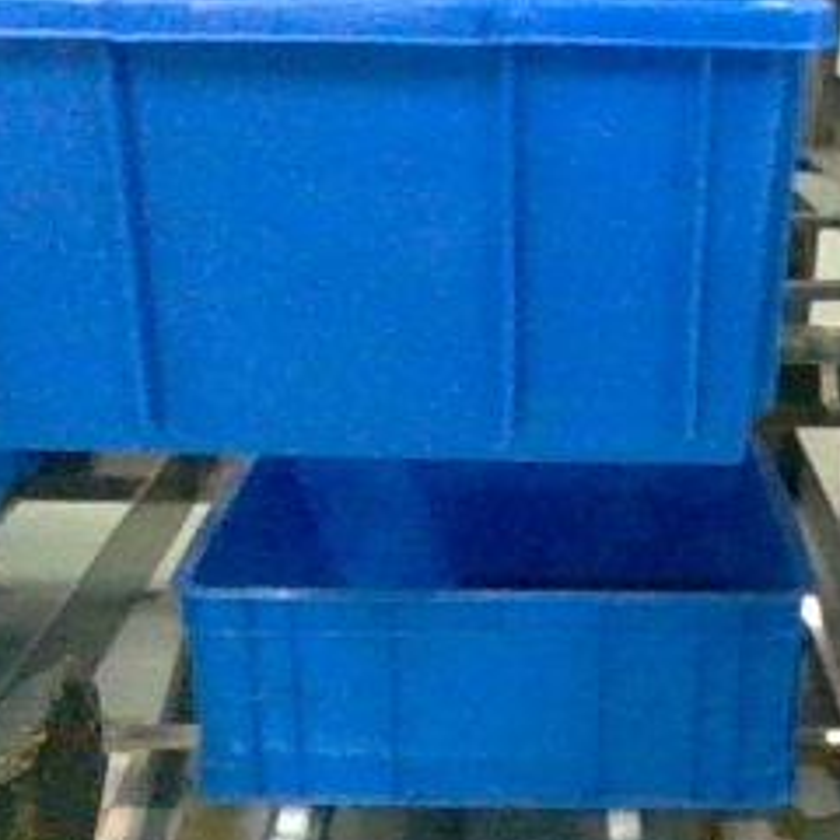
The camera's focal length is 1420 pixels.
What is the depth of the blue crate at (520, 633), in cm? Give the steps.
Physical size ≈ 40.5 cm
Edges: (187, 633), (803, 633)
Size in the image = 803 - 187 = 616 px
Distance = focal length * physical size / size in the image = 1420 * 40.5 / 616 = 93.4 cm
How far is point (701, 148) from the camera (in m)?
0.48
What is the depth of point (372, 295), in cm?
50.4
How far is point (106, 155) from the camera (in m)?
0.48
